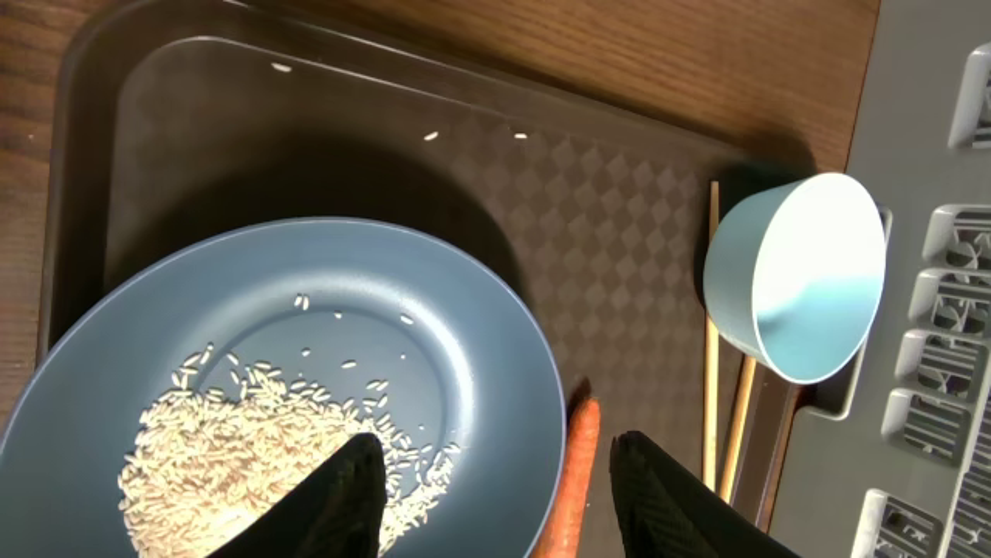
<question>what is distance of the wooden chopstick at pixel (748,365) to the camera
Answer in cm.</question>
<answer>Roughly 34.1 centimetres.</answer>
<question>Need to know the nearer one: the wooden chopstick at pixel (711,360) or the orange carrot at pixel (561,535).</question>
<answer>The orange carrot is nearer the lens.</answer>
